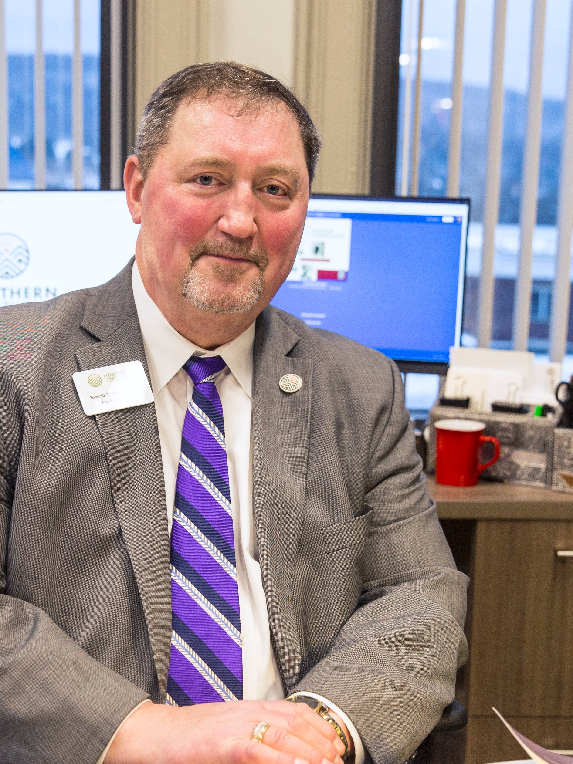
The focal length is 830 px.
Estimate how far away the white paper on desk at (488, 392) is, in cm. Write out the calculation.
Edge pixels: (445, 386), (519, 392)
Actual span ≈ 17.3 cm
Span in pixels = sqrt((519 - 445)^2 + (392 - 386)^2) = 74 px
Distance = focal length * actual span / span in pixels = 830 * 17.3 / 74 = 194.0 cm
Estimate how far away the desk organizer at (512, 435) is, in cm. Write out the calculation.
Edge pixels: (424, 434), (552, 447)
Actual span ≈ 27.4 cm
Span in pixels = sqrt((552 - 424)^2 + (447 - 434)^2) = 129 px
Distance = focal length * actual span / span in pixels = 830 * 27.4 / 129 = 176.3 cm
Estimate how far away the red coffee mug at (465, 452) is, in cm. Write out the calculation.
Edge pixels: (465, 419), (465, 486)
Actual span ≈ 13.9 cm
Span in pixels = 486 - 419 = 67 px
Distance = focal length * actual span / span in pixels = 830 * 13.9 / 67 = 172.2 cm
